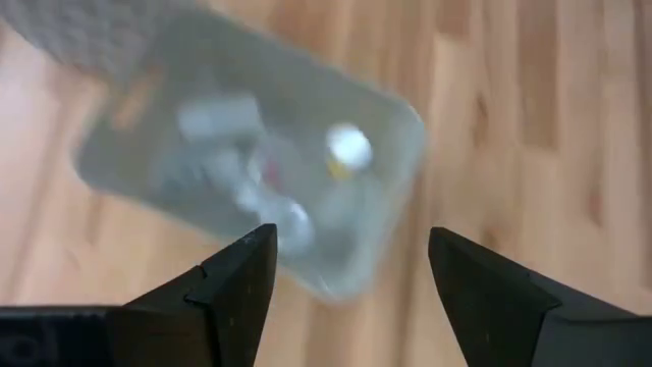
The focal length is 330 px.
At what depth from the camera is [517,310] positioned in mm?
66

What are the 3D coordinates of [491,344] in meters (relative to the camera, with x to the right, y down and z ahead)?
(0.037, 0.036, 0.074)

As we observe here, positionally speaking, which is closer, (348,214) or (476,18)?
(348,214)

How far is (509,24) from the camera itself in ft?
1.11

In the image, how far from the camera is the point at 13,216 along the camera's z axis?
25.9 cm

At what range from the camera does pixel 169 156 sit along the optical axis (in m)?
0.28

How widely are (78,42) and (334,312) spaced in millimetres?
279

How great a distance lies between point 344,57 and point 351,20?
0.04m

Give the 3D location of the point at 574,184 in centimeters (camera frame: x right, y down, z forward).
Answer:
(23.8, -0.2, 31.6)

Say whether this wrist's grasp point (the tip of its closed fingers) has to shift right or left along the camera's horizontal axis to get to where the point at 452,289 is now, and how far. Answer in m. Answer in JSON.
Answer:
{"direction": "right", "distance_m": 0.024}

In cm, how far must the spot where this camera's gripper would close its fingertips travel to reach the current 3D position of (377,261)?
18.5

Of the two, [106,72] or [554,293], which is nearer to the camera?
[554,293]

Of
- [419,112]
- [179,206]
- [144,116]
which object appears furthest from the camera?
[419,112]

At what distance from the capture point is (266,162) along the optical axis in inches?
11.26

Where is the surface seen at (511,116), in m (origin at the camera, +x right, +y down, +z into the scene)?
(0.180, -0.068, 0.321)

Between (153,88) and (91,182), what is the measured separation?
0.262ft

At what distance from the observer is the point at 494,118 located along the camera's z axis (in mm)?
319

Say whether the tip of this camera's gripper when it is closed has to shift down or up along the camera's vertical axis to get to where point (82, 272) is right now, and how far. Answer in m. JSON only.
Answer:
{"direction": "down", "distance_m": 0.049}

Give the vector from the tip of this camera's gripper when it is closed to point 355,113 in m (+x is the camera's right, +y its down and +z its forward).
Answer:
(0.010, -0.073, 0.135)

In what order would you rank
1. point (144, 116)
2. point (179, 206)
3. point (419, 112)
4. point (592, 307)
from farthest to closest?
point (419, 112) > point (179, 206) > point (144, 116) > point (592, 307)

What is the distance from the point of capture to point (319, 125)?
0.28 metres

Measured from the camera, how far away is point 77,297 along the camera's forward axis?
254mm

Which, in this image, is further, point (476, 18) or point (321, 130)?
point (476, 18)

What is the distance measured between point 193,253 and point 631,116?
44.4 centimetres

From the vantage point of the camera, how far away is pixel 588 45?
34.5 centimetres

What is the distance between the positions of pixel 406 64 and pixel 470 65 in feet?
0.21

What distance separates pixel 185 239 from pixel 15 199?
0.14 metres
